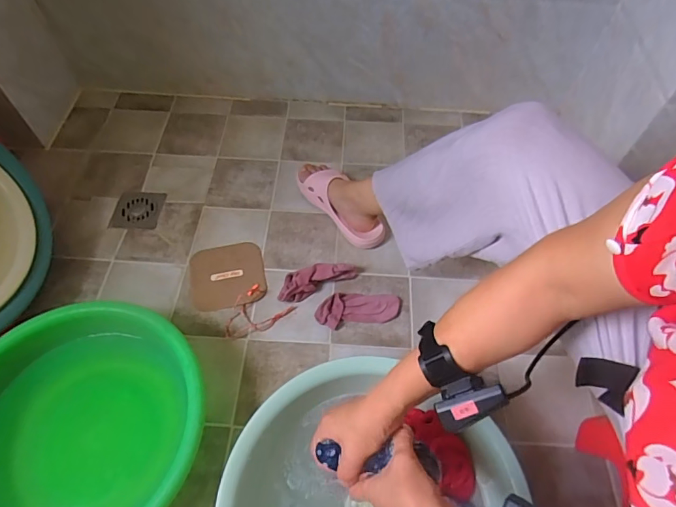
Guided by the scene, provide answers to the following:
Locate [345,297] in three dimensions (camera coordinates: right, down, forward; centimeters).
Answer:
(1.5, 8.4, 81.5)

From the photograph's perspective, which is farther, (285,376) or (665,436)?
(285,376)

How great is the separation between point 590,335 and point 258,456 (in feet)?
1.562

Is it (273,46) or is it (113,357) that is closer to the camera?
(113,357)

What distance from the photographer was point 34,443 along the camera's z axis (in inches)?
25.05

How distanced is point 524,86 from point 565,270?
0.843 m

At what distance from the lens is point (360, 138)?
107.1 centimetres

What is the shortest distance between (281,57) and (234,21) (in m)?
0.131

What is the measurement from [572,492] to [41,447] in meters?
0.795

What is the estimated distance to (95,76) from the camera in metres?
1.100

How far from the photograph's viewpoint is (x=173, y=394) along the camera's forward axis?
29.02 inches

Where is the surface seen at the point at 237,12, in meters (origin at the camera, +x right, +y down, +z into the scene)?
(-0.221, -0.528, 0.942)

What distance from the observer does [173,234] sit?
35.93 inches

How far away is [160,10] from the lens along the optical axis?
936 mm

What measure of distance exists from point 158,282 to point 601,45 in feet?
3.474

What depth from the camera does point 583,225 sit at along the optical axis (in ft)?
1.145

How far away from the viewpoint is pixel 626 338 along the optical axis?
16.37 inches

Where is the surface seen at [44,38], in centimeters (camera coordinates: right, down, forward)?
(-67.1, -49.1, 98.0)

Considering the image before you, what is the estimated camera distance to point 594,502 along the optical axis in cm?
63.2

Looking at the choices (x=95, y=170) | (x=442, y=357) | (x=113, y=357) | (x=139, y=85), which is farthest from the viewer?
(x=139, y=85)

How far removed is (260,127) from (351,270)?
49.6 cm

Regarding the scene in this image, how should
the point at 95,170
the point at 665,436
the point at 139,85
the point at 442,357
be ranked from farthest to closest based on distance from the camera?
the point at 139,85, the point at 95,170, the point at 442,357, the point at 665,436
